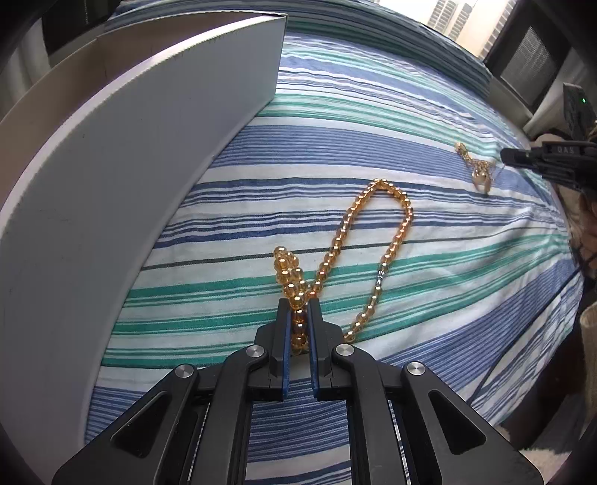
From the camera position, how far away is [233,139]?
0.180 metres

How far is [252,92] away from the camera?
6.51 inches

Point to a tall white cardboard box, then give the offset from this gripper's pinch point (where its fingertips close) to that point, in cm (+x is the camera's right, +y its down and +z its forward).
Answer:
(123, 180), offset (-8.1, -6.6, -4.8)

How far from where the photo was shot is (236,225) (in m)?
0.148

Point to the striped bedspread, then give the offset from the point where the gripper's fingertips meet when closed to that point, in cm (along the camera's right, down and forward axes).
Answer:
[374, 112], offset (9.6, -20.0, 10.8)

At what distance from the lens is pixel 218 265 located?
13.5cm

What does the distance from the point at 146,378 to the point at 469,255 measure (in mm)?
272

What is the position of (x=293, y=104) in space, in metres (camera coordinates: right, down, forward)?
(-0.003, -0.154, 0.216)

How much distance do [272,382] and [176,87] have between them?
0.446 ft

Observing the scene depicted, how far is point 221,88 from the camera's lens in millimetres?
123

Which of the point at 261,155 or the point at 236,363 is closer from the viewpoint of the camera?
the point at 236,363

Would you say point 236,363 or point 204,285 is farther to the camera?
point 204,285

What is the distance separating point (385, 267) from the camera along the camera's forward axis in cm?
15.3

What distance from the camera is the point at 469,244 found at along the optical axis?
0.179 meters

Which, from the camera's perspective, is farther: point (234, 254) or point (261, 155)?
point (261, 155)

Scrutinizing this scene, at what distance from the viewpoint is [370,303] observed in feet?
0.460

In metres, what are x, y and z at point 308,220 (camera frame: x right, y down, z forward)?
(0.008, -0.018, 0.158)

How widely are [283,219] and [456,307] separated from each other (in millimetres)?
155

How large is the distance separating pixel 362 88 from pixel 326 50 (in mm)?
170

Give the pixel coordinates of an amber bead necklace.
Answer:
(377, 239)
